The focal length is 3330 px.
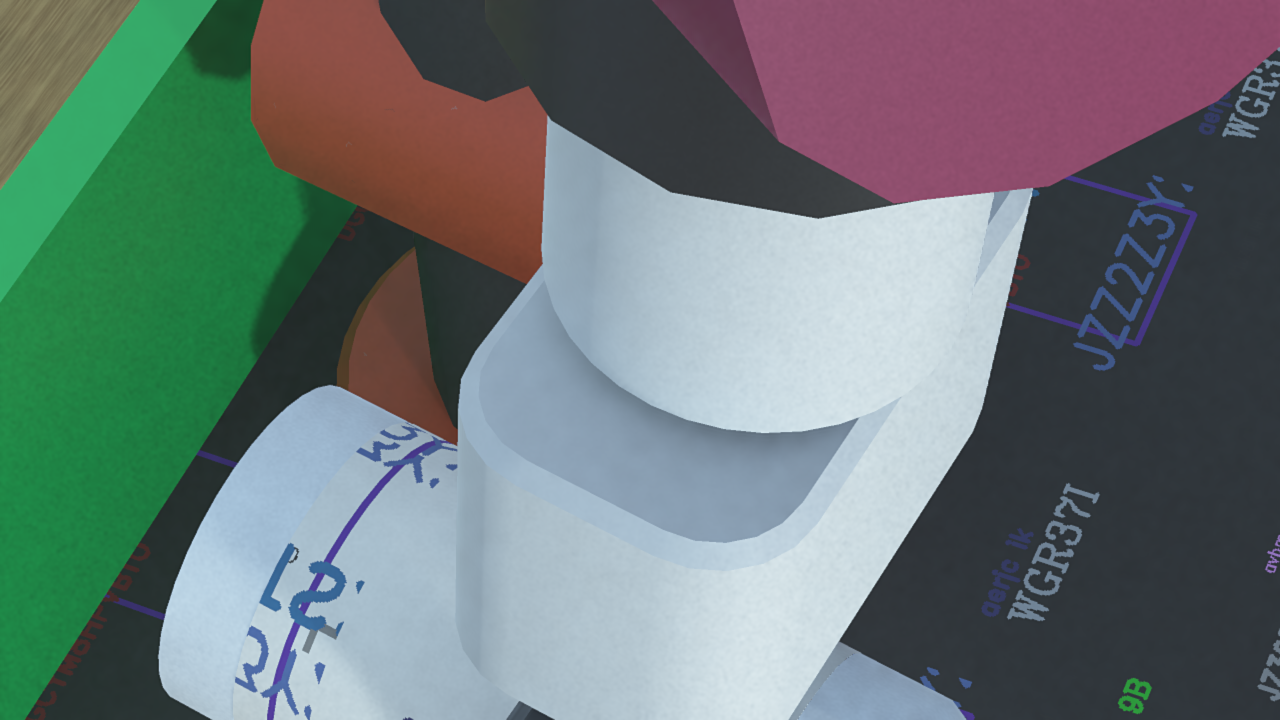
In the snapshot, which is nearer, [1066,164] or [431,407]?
[1066,164]

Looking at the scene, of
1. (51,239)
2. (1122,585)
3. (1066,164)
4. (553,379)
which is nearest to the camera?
(1066,164)

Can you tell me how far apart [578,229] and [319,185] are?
0.48 metres

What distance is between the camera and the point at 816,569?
1.442 ft

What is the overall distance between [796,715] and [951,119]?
21.5 centimetres

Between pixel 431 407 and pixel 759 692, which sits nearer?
pixel 759 692

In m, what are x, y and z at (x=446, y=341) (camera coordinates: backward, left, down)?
(-0.930, 0.054, -0.005)

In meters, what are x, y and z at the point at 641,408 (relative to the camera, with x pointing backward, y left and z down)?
(-0.433, 0.000, 0.006)

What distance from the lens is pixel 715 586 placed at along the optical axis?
0.42 metres

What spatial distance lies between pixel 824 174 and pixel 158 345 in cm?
60.6

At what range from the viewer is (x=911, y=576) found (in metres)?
0.96

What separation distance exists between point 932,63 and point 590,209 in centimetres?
9.5

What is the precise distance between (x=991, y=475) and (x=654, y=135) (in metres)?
0.62

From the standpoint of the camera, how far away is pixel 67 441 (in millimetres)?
919

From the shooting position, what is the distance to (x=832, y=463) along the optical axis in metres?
0.43

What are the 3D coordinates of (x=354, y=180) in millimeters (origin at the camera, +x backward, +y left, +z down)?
(-869, 74, -47)

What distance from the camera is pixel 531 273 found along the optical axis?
856 mm

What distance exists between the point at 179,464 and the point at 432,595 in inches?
18.32

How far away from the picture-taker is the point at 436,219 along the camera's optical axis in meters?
0.86

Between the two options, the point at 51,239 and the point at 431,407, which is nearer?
the point at 51,239

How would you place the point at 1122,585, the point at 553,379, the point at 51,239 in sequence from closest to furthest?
the point at 553,379 → the point at 51,239 → the point at 1122,585

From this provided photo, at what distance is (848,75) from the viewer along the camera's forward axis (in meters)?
0.32

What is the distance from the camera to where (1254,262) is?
1034 millimetres
